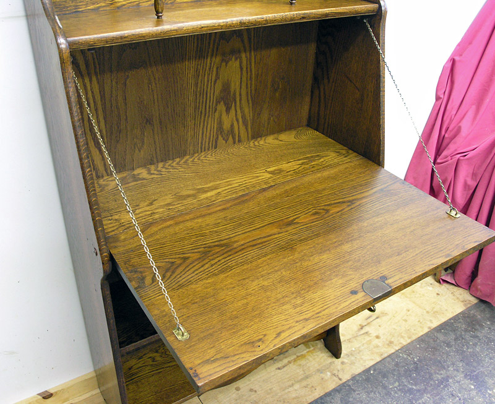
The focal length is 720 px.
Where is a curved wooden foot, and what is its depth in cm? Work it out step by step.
Location: (333, 341)
Endpoints: (332, 327), (336, 358)
Apparent span = √((336 − 332)² + (358 − 327)²) = 31 px
Physical span ≈ 8.4 cm
Depth = focal length × physical span / apparent span = 720 × 8.4 / 31 = 195.1 cm
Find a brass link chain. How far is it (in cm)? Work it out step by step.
Location: (146, 249)
Endpoints: (72, 71), (184, 338)
Apparent span = √((184 − 72)² + (338 − 71)²) = 290 px
Physical span ≈ 47.4 cm
Depth = focal length × physical span / apparent span = 720 × 47.4 / 290 = 117.7 cm
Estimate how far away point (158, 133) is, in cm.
152.2
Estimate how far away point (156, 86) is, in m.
1.472
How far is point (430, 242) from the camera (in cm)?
136.8
